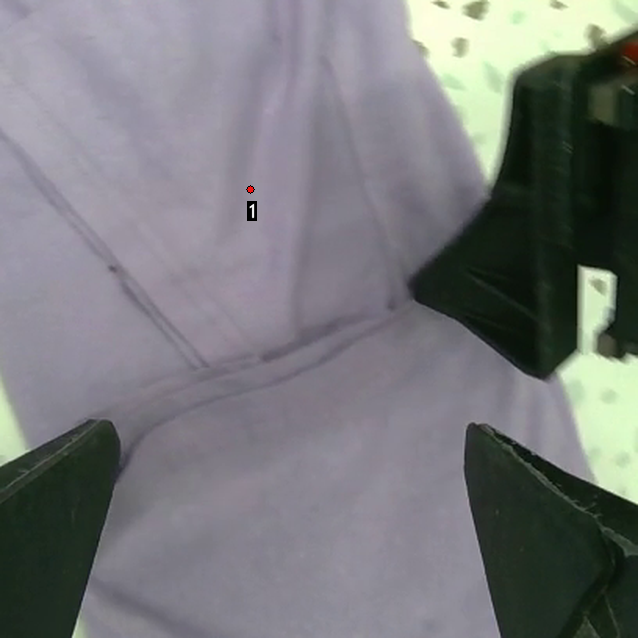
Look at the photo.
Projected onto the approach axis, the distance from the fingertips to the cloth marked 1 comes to fifteen centimetres.
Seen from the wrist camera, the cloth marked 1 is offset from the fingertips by two centimetres to the left.
